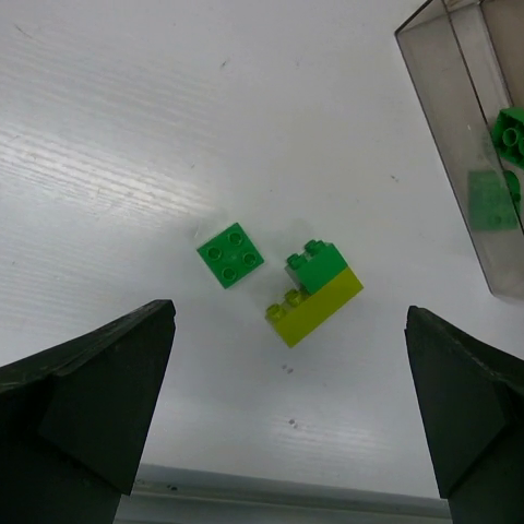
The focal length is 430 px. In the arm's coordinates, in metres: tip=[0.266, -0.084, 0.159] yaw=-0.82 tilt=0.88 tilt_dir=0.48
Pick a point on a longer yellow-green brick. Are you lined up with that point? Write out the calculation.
Longer yellow-green brick: pixel (322, 306)
Going straight down, the gripper lands at: (233, 283)
Gap right in the image ≈ 0.056 m
Gap up in the image ≈ -0.015 m
Image right, in the arm's axes = (cos(yaw), sin(yaw)) = (cos(-0.82), sin(-0.82)) = (0.682, -0.731)
Image up, in the arm's axes = (-sin(yaw), cos(yaw)) = (0.731, 0.682)
Move = gap right × image right + gap up × image up = 0.056 × (0.682, -0.731) + (-0.015) × (0.731, 0.682) = (0.027, -0.051) m
Target = tip + move = (0.266, -0.084) + (0.027, -0.051) = (0.293, -0.135) m
Length of the move = √(0.027² + (-0.051)²) = 0.058 m
Lined up (within 0.02 m)? 0.058 ≥ 0.02, so no
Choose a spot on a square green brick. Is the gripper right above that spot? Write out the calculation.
Square green brick: pixel (229, 254)
Going straight down, the gripper lands at: (233, 283)
Gap right in the image ≈ -0.002 m
Gap up in the image ≈ 0.018 m
Image right, in the arm's axes = (cos(yaw), sin(yaw)) = (cos(-0.82), sin(-0.82)) = (0.682, -0.731)
Image up, in the arm's axes = (-sin(yaw), cos(yaw)) = (0.731, 0.682)
Move = gap right × image right + gap up × image up = -0.002 × (0.682, -0.731) + 0.018 × (0.731, 0.682) = (0.012, 0.014) m
Target = tip + move = (0.266, -0.084) + (0.012, 0.014) = (0.278, -0.070) m
Length of the move = √(0.012² + 0.014²) = 0.018 m
Lined up (within 0.02 m)? 0.018 < 0.02, so yes
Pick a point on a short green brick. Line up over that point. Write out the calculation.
Short green brick: pixel (314, 265)
Going straight down, the gripper lands at: (233, 283)
Gap right in the image ≈ 0.051 m
Gap up in the image ≈ 0.012 m
Image right, in the arm's axes = (cos(yaw), sin(yaw)) = (cos(-0.82), sin(-0.82)) = (0.682, -0.731)
Image up, in the arm's axes = (-sin(yaw), cos(yaw)) = (0.731, 0.682)
Move = gap right × image right + gap up × image up = 0.051 × (0.682, -0.731) + 0.012 × (0.731, 0.682) = (0.044, -0.029) m
Target = tip + move = (0.266, -0.084) + (0.044, -0.029) = (0.310, -0.113) m
Length of the move = √(0.044² + (-0.029)²) = 0.053 m
Already lined up (within 0.02 m)? 0.053 ≥ 0.02, so no
